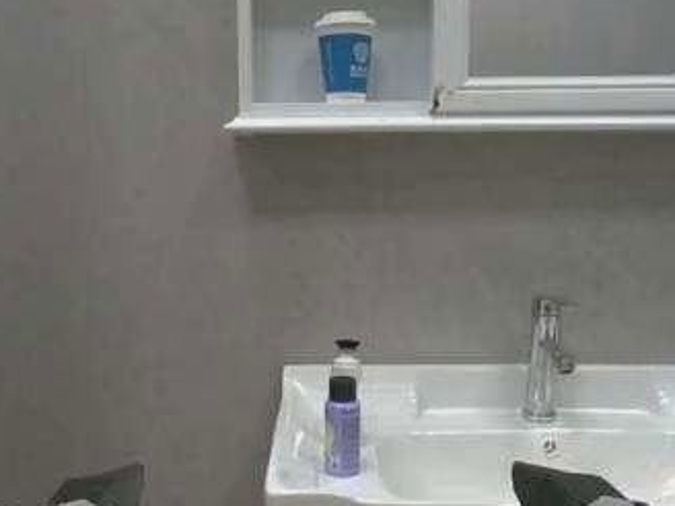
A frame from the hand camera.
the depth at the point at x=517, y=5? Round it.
~120 cm
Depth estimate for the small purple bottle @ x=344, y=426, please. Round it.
~100 cm
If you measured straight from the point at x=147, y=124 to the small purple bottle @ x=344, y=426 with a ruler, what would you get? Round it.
~60 cm
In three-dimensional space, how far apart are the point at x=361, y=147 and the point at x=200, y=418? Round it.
~52 cm
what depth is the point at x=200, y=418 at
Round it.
~133 cm
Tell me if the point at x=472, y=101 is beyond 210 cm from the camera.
nope
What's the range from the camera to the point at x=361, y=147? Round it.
~129 cm
